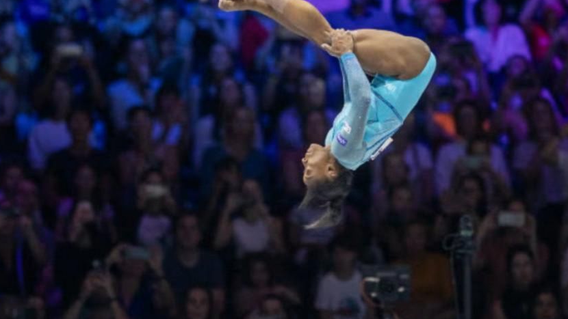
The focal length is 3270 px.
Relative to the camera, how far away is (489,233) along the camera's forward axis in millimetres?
21445

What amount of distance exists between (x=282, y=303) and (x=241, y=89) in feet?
10.8

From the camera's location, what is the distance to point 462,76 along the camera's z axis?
24302 mm

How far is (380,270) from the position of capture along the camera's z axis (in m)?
18.2

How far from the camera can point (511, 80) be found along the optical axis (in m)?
24.1

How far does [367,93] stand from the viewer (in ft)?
44.0

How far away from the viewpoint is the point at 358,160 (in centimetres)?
1413

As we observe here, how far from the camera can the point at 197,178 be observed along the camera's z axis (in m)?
23.4

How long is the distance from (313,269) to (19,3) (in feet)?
16.2

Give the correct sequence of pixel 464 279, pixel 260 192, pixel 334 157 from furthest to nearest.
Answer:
pixel 260 192 → pixel 464 279 → pixel 334 157

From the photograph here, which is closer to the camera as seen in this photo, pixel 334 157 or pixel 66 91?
pixel 334 157

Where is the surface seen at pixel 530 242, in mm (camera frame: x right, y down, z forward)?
(1605, 540, 21334)

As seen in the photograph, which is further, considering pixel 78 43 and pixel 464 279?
pixel 78 43

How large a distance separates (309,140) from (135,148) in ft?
4.02

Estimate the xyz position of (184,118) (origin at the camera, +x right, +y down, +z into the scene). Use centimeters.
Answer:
(-72, -30, 2358)

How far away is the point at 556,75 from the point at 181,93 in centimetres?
288

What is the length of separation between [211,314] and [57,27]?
4716 mm

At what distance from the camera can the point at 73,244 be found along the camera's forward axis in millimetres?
21262

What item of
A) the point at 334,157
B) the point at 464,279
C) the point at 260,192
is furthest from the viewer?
the point at 260,192

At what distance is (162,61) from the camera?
24.6 metres

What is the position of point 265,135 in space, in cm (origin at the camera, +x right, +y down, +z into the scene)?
(-13, -18, 2395)

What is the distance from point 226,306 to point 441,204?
6.50ft

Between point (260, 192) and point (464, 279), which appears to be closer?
point (464, 279)
